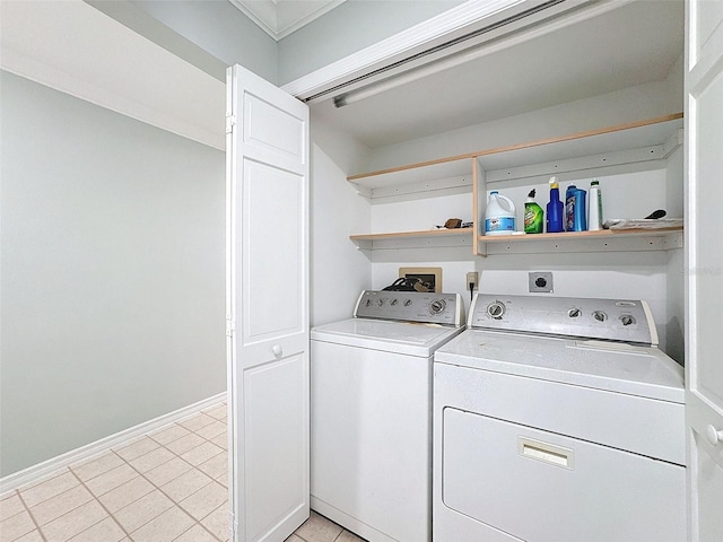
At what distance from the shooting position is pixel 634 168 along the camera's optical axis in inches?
63.7

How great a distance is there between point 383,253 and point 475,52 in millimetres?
1361

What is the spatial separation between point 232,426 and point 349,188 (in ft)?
5.20

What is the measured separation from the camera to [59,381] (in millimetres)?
2115

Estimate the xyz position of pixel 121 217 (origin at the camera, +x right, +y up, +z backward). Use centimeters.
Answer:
(-182, 41, -241)

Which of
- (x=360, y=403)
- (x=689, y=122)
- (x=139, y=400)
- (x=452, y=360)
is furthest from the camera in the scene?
(x=139, y=400)

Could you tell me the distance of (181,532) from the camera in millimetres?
1621

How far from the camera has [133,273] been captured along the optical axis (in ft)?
8.16

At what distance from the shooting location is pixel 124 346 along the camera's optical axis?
2.43m

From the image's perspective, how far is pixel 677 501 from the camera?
945 millimetres

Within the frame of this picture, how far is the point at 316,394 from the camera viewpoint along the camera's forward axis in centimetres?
172

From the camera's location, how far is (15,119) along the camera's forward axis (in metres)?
1.93

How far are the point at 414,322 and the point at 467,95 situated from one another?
1311 millimetres

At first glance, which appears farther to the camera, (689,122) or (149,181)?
(149,181)

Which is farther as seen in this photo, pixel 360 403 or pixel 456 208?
pixel 456 208

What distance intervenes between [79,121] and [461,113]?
2.56 metres

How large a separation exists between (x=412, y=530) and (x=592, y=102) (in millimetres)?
2321

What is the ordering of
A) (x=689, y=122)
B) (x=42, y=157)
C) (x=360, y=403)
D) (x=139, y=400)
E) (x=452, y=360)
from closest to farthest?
(x=689, y=122)
(x=452, y=360)
(x=360, y=403)
(x=42, y=157)
(x=139, y=400)

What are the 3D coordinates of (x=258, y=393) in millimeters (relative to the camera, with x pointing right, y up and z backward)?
(-472, -560, -1452)

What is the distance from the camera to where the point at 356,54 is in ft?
4.60

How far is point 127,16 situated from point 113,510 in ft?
7.83

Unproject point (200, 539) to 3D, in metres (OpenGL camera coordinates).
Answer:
(-0.80, -1.33, -1.58)

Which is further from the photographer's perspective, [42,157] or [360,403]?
[42,157]
